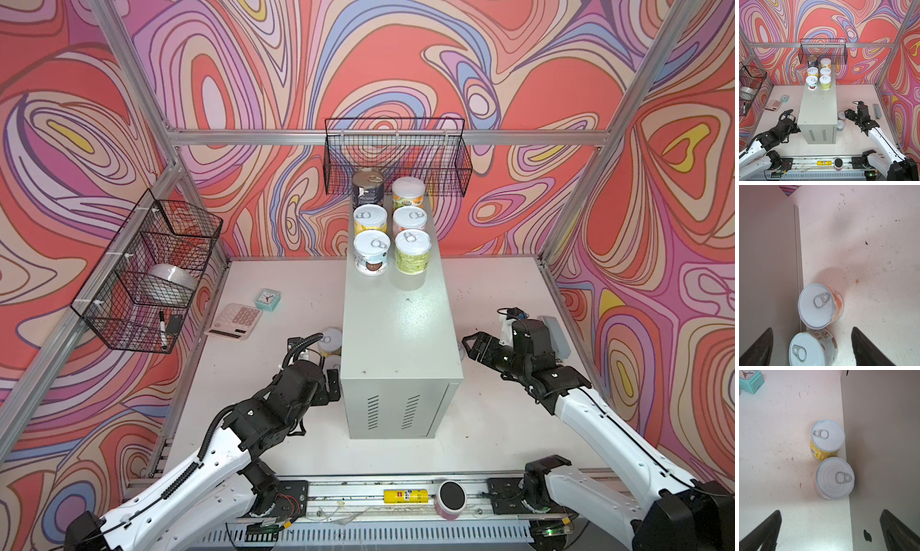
Operator: Compute the depth of the brown-spotted can at pixel column 806, row 349 in camera coordinates. (Unit: mm)
Robot: 173mm
Operator: How much distance separates the camera from the orange-label can at pixel column 816, row 306 (mm)?
Robot: 181mm
Operator: Does the spot at pixel column 873, row 282 appear closer to the camera than the spot at pixel column 748, row 328 in this picture?
Robot: no
Operator: Kindly provide the distance between the brown-spotted can at pixel column 806, row 349 and the orange-label can at pixel column 816, row 306. (Unit: mm)
Robot: 72mm
Operator: How much distance separates the camera from the spot at pixel column 874, row 341 (mm)?
Robot: 194mm
Operator: Please estimate how far the spot at pixel column 838, row 301 lies from the spot at pixel column 863, row 230. (Unit: mm)
Robot: 160mm
Operator: Which one is closer up, the spot at pixel column 863, row 230 or the spot at pixel column 838, row 301?
Robot: the spot at pixel column 838, row 301
Operator: What is the distance between the camera and the spot at pixel column 873, row 287 (mm)?
Robot: 213mm
